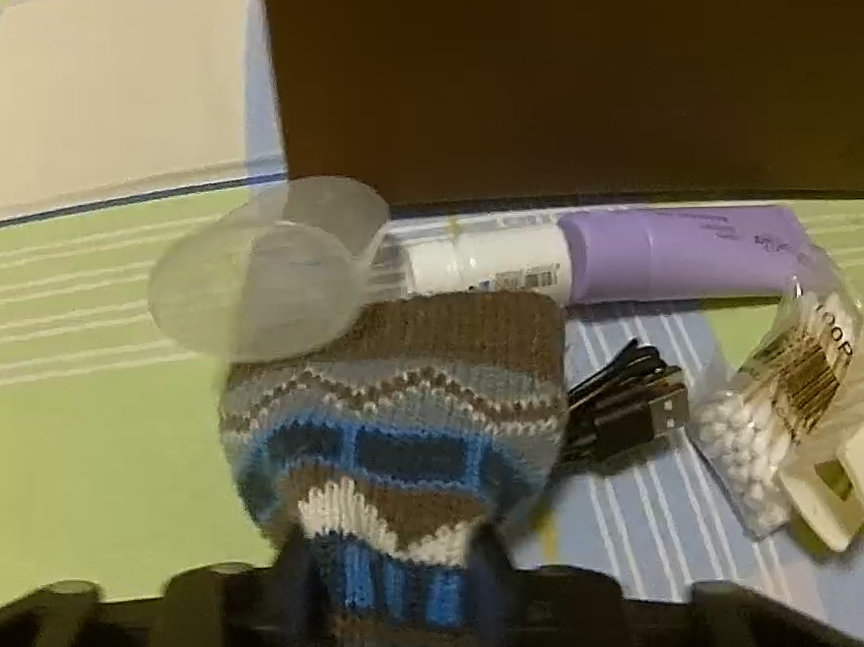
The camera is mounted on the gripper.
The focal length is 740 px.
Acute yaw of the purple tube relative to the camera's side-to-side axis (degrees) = 17 degrees
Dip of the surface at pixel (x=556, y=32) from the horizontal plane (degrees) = 90 degrees
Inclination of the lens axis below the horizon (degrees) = 57 degrees
